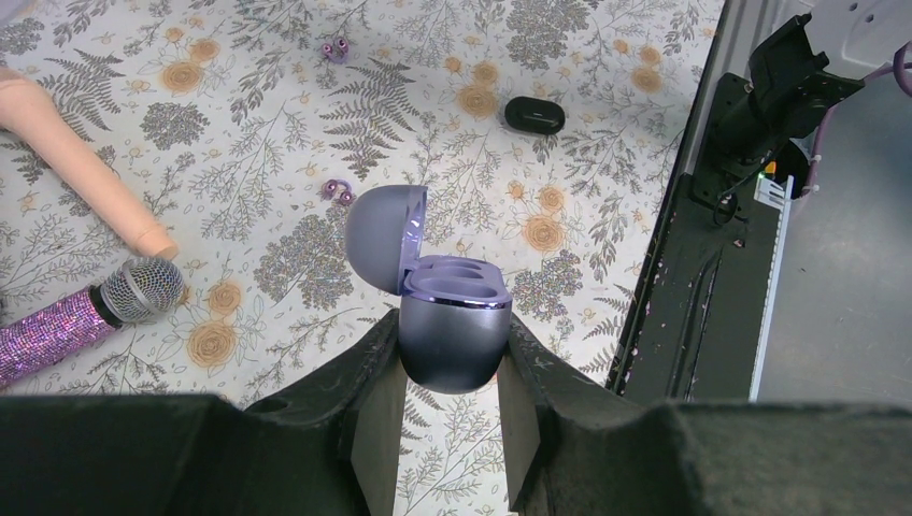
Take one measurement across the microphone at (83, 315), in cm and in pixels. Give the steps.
Real size ≈ 4.0 cm
Edge pixels: (74, 294), (96, 341)
Size in pixels = √((96 − 74)² + (341 − 294)²) = 52 px
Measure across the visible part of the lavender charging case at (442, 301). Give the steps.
Real size ≈ 5.5 cm
Edge pixels: (383, 186), (485, 383)
Size in pixels = √((485 − 383)² + (383 − 186)²) = 222 px
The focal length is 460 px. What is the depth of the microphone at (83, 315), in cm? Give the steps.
Depth = focal length × real size / size in pixels = 460 × 4.0 / 52 = 35.4 cm
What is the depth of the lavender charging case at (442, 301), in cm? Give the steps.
Depth = focal length × real size / size in pixels = 460 × 5.5 / 222 = 11.4 cm
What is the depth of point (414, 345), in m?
0.110
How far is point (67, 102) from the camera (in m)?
0.453
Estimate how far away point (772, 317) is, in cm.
47.6
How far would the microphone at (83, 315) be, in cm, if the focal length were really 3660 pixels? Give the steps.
Depth = focal length × real size / size in pixels = 3660 × 4.0 / 52 = 281.5 cm
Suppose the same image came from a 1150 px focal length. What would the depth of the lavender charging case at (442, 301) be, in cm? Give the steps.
Depth = focal length × real size / size in pixels = 1150 × 5.5 / 222 = 28.5 cm
